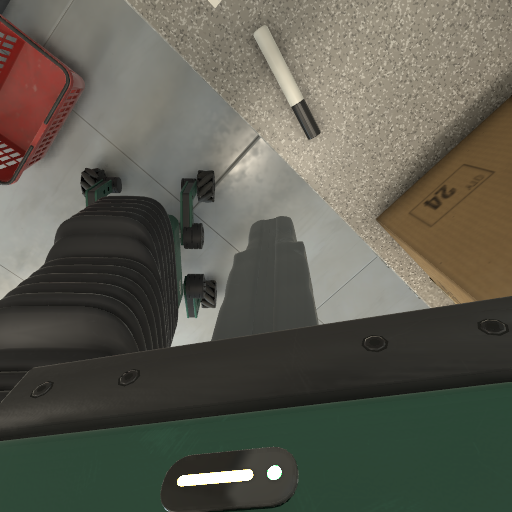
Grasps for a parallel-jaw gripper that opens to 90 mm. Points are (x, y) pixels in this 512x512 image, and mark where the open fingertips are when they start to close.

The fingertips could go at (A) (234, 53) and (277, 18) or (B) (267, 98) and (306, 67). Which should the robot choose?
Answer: B

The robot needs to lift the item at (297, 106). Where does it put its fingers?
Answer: [[273, 95], [302, 76]]

